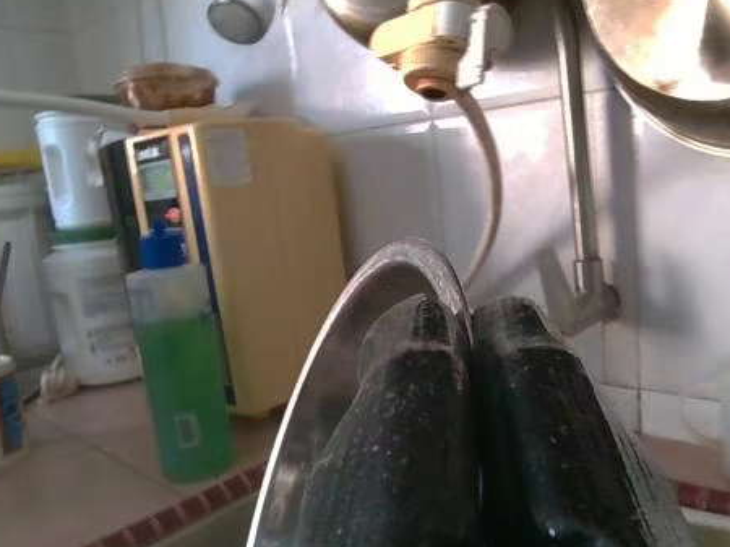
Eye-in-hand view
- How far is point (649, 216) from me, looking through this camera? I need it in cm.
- 47.9 cm
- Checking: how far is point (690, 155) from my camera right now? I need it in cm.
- 45.0 cm
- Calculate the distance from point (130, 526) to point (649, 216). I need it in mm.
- 443 mm
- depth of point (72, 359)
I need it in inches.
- 33.3 in
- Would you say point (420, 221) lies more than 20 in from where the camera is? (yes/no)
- yes
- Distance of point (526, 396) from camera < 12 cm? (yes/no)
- yes
